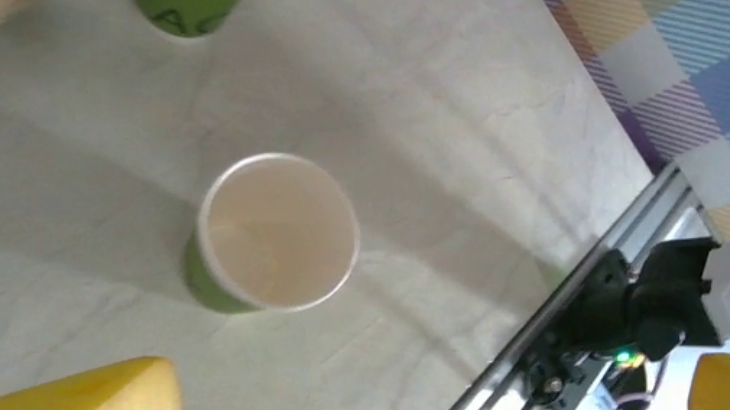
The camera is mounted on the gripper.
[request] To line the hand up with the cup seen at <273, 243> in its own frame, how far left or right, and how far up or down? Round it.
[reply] left by 11 cm / down by 14 cm
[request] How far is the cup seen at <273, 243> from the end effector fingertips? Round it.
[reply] approximately 31 cm
